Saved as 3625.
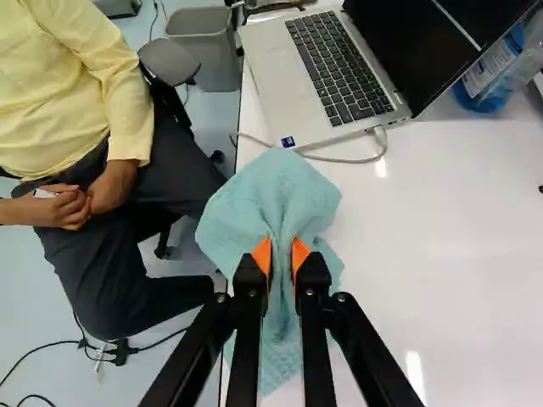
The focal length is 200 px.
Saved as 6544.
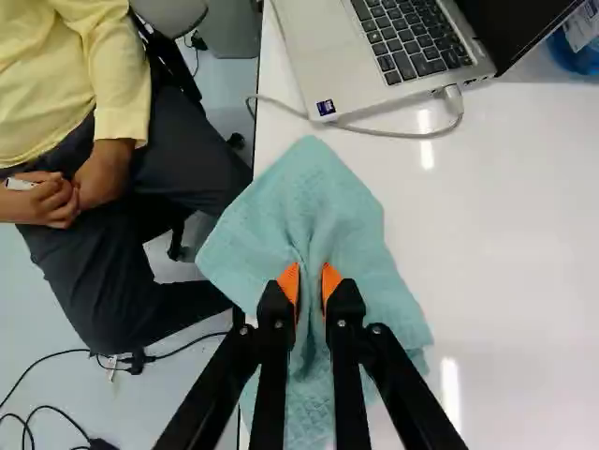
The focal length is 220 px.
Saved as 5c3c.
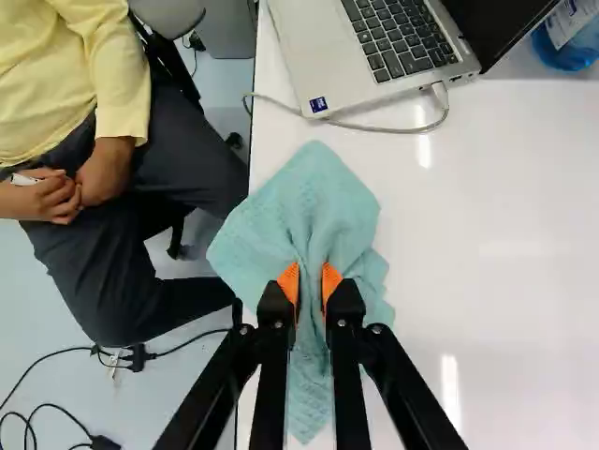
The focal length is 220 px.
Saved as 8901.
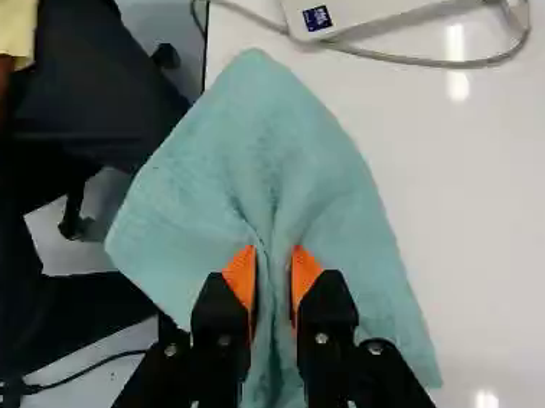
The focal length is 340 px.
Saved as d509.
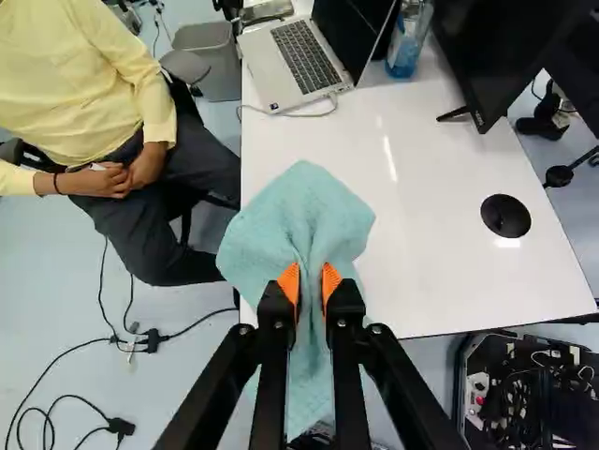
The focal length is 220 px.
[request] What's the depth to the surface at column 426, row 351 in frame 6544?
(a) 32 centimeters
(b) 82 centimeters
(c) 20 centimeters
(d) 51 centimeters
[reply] (c)
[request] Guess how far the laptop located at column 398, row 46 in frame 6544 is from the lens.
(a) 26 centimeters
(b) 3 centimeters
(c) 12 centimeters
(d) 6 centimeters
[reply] (a)
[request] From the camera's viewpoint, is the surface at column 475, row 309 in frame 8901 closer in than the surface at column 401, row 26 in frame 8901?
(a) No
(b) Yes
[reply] (b)
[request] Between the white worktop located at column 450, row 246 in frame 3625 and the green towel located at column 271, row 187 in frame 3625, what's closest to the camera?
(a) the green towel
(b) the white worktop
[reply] (a)
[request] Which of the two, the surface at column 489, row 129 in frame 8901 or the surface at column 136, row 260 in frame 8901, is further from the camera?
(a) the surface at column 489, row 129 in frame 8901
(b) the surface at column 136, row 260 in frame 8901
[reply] (a)
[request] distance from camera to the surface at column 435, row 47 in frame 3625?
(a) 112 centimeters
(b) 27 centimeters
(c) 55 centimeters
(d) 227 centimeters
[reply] (b)
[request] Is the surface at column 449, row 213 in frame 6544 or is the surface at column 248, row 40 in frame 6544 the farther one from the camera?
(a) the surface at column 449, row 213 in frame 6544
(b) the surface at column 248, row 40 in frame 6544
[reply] (b)
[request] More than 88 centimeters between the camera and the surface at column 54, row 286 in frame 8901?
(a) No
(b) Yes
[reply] (a)
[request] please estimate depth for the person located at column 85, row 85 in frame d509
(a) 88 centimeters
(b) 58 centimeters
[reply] (b)
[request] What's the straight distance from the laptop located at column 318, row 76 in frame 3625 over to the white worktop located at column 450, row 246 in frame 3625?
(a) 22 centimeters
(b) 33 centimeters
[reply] (b)
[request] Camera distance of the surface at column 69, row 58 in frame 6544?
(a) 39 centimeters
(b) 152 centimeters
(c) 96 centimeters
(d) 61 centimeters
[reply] (a)
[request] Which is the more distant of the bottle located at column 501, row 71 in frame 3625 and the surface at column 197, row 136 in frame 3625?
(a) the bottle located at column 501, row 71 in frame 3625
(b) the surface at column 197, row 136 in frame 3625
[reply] (b)
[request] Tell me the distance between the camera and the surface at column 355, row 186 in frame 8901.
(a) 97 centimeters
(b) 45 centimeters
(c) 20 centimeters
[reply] (c)
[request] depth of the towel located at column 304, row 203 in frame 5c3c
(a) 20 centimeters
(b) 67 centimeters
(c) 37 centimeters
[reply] (a)
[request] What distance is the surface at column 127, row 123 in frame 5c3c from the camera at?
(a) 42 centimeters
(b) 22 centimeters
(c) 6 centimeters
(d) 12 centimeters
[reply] (a)
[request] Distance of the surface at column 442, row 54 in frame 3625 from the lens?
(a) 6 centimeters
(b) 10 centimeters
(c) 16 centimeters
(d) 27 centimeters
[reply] (d)
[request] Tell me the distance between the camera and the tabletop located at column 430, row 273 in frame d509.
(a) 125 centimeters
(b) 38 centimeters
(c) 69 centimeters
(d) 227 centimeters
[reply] (b)
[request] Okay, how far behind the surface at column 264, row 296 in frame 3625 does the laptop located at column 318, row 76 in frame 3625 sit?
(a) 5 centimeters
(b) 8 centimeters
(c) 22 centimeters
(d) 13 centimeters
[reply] (c)
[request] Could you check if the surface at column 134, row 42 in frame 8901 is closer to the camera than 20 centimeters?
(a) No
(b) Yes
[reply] (a)
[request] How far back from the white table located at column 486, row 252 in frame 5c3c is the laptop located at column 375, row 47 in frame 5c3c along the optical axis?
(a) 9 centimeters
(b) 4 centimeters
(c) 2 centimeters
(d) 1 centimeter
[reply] (b)
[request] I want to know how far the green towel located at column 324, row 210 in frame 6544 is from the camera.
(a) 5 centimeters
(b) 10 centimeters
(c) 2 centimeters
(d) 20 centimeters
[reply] (d)
